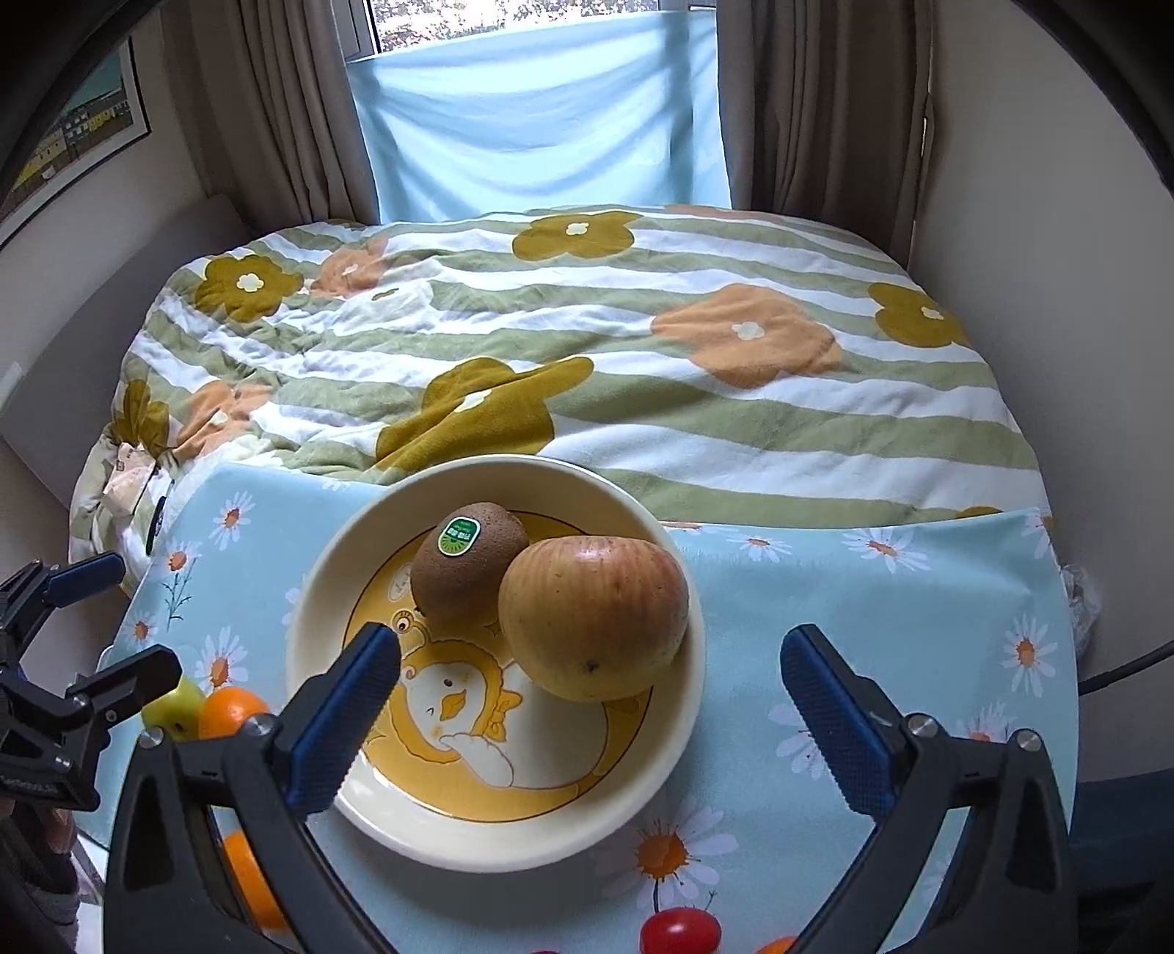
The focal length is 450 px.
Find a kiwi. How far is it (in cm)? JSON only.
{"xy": [468, 562], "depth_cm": 19.3}
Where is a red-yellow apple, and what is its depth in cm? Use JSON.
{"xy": [595, 617], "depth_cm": 14.1}
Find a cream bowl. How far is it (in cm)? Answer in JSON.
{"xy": [661, 778], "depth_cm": 14.1}
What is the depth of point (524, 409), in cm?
53.0
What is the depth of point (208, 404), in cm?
66.7
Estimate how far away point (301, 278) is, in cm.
90.4
